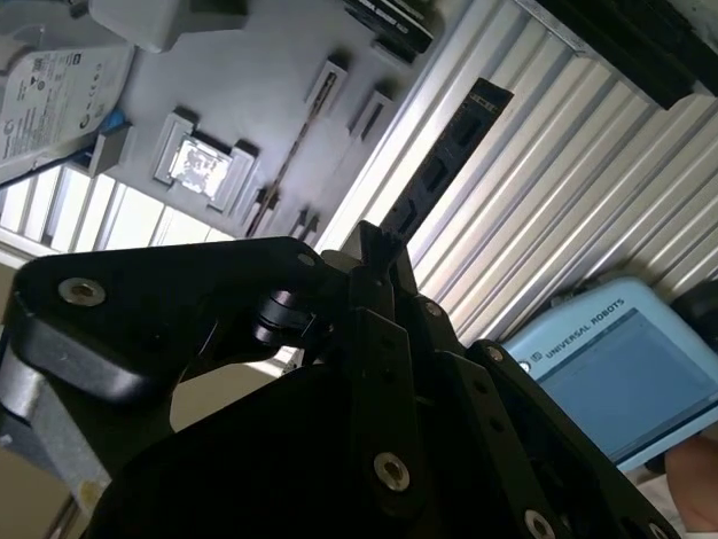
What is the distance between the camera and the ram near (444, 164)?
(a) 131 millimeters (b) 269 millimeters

(a) 131 millimeters

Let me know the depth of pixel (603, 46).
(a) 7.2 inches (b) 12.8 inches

(a) 7.2 inches

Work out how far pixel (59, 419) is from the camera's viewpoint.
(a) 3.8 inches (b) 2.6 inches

(b) 2.6 inches

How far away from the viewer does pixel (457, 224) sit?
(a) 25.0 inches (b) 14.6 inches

(b) 14.6 inches

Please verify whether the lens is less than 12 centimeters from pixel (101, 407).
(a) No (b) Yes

(b) Yes

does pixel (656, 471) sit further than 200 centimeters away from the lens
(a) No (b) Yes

(a) No

